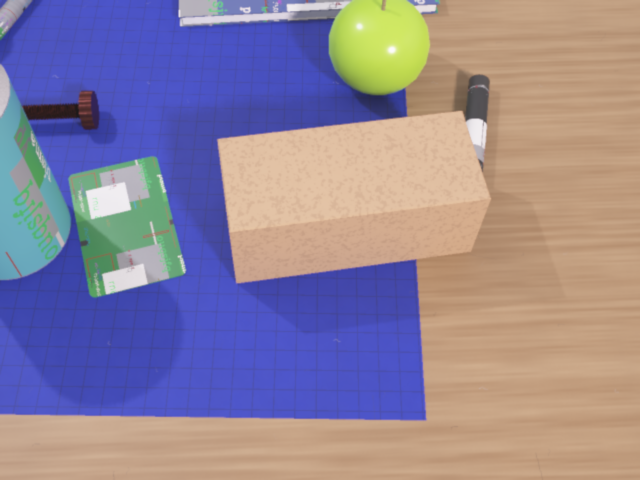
From the lens, the bolt at (x=69, y=110) is about 490 mm away.
From the lens, the point at (x=280, y=169) is about 419 mm away.
From the lens, the box at (x=351, y=195) is about 412 mm away.
From the lens, the card at (x=125, y=226) is about 465 mm away.
From the lens, the point at (x=5, y=193) is about 384 mm away.
From the lens, the point at (x=401, y=247) is about 444 mm away.
